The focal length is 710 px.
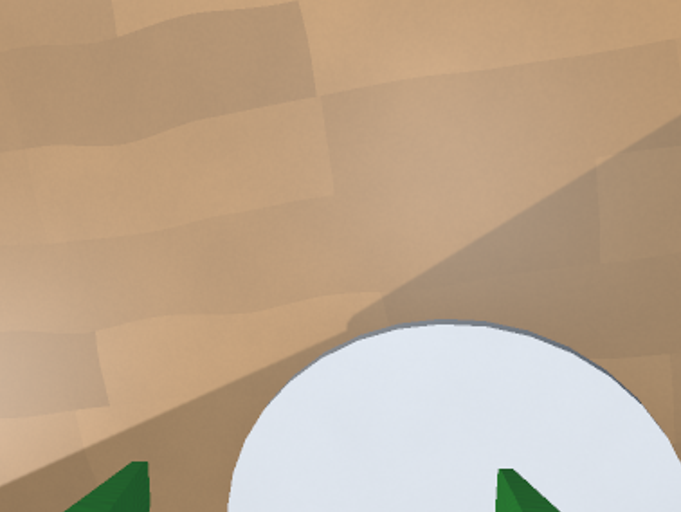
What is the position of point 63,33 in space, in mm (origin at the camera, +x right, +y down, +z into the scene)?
(-55, -44, 144)

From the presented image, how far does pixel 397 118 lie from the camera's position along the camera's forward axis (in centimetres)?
13.8

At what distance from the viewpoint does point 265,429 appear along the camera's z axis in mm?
150

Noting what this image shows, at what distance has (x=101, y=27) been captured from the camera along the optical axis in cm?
14.3

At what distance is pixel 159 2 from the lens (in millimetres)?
140

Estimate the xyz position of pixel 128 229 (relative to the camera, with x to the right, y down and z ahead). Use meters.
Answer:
(-0.045, -0.005, 0.150)

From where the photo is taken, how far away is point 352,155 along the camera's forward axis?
14.0 centimetres

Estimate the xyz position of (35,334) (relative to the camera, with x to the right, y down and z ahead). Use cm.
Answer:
(-6.9, 1.8, 15.8)

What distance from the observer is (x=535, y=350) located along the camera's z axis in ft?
0.45

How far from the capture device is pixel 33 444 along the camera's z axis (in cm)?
16.4

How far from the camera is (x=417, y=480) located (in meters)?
0.15

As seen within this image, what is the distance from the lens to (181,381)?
0.15m
